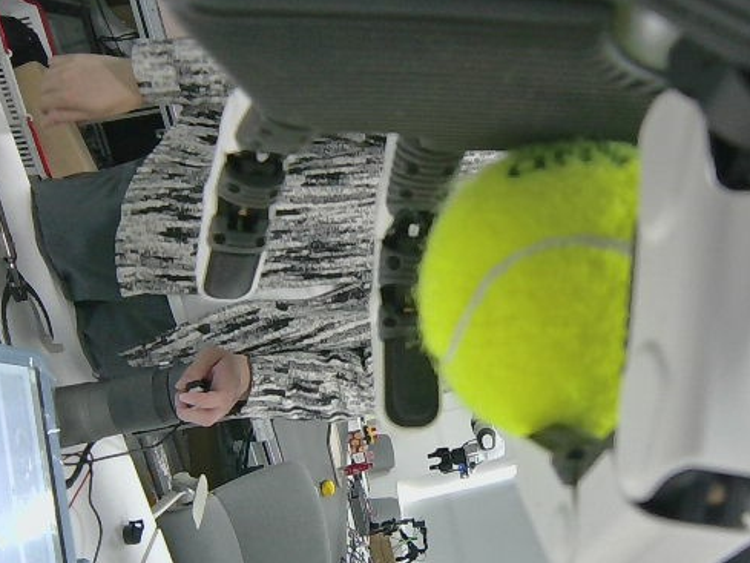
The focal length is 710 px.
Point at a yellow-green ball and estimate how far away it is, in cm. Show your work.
Position in the image: (536, 290)
Endpoints: (512, 433), (535, 148)
Size in pixels = √((535 − 512)² + (433 − 148)²) = 286 px
Actual size ≈ 4.3 cm
Distance = focal length × actual size ÷ size in pixels = 710 × 4.3 ÷ 286 = 10.7 cm
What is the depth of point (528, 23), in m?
0.079
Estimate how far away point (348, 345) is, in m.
1.106
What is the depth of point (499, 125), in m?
0.102
